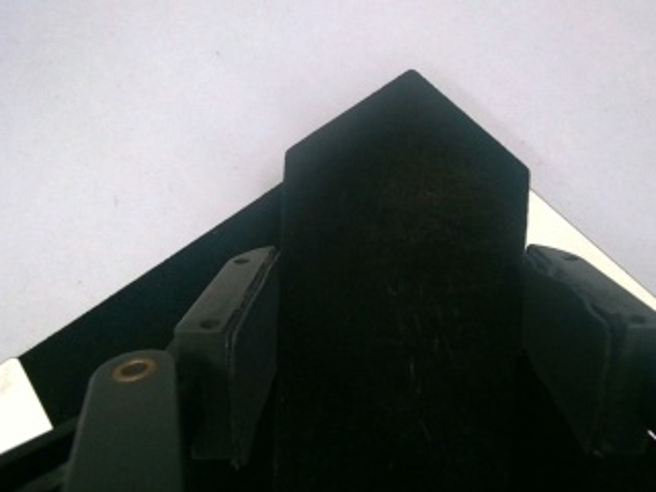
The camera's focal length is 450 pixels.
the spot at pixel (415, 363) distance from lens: 3.8 inches
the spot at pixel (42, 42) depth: 6.5 inches
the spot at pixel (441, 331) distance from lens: 3.8 inches
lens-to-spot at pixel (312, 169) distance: 4.4 inches
